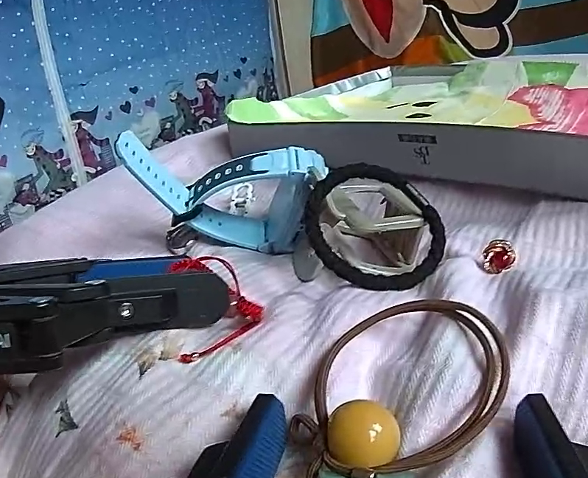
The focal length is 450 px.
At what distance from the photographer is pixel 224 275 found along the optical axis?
0.654 ft

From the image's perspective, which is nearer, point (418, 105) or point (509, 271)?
point (509, 271)

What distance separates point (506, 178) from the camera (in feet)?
0.70

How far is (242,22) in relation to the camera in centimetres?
122.5

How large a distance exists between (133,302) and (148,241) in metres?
0.12

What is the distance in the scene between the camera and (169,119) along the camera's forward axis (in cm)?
106.0

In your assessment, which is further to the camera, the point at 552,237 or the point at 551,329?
the point at 552,237

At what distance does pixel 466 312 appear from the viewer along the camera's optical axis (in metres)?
0.13

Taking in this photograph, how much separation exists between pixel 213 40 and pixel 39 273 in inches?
43.96

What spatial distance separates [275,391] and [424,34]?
146.4 centimetres

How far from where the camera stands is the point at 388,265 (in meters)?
0.19

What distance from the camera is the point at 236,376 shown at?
0.13 metres

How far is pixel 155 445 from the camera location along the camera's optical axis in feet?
0.34

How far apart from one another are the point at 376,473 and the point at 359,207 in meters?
0.12

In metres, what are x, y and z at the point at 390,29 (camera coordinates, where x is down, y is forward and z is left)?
(-0.707, 1.384, -0.290)

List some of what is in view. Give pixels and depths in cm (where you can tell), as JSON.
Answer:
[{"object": "yellow bead", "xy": [365, 436], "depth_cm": 9.3}, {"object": "small red stud", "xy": [499, 256], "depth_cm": 16.9}, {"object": "red bracelet", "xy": [238, 306]}]

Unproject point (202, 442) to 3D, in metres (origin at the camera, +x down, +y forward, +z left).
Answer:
(0.051, 0.107, 0.026)

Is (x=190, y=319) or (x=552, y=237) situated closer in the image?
(x=190, y=319)
